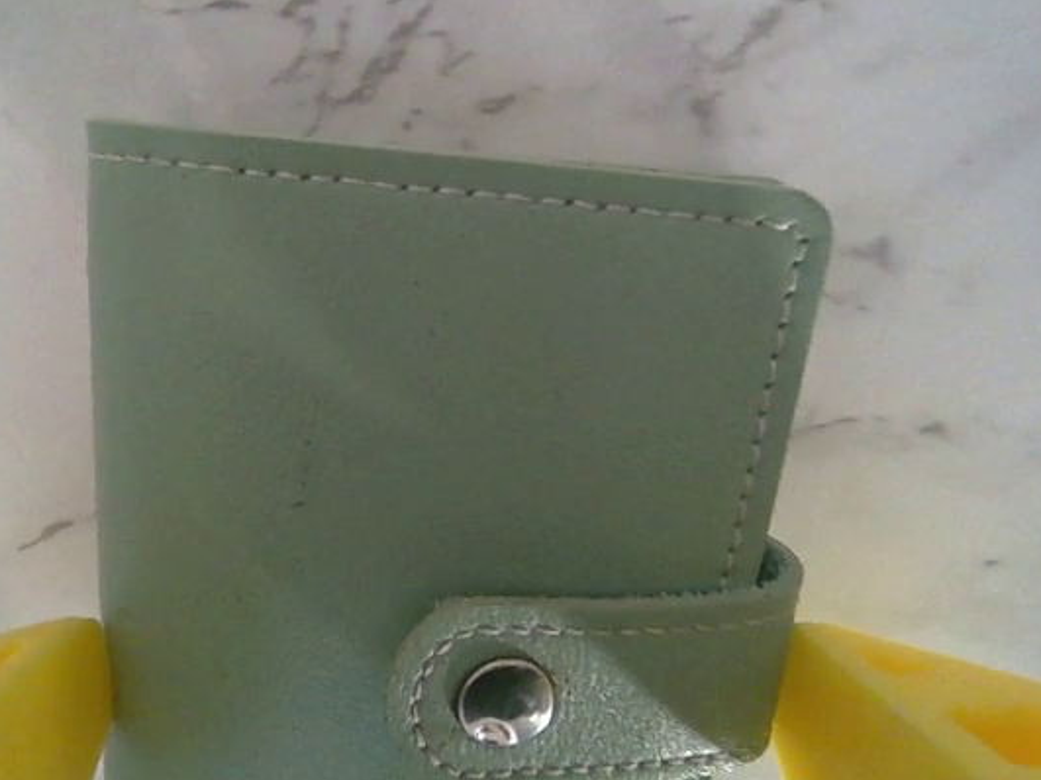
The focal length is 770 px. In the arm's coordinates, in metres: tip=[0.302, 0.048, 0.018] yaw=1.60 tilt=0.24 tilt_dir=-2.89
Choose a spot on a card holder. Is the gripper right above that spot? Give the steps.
Card holder: pixel (395, 416)
Spot straight below the gripper: (437, 660)
Error right in the image ≈ -0.003 m
Error up in the image ≈ 0.034 m
Image right, in the arm's axes = (cos(yaw), sin(yaw)) = (cos(1.60), sin(1.60)) = (-0.029, 1.000)
Image up, in the arm's axes = (-sin(yaw), cos(yaw)) = (-1.000, -0.029)
Move = error right * image right + error up * image up = -0.003 * (-0.029, 1.000) + 0.034 * (-1.000, -0.029) = (-0.034, -0.004) m
Target = tip + move = (0.302, 0.048) + (-0.034, -0.004) = (0.268, 0.044) m
Length of the move = sqrt((-0.034)^2 + (-0.004)^2) = 0.034 m
Lined up (within 0.02 m)? 0.034 >= 0.02, so no
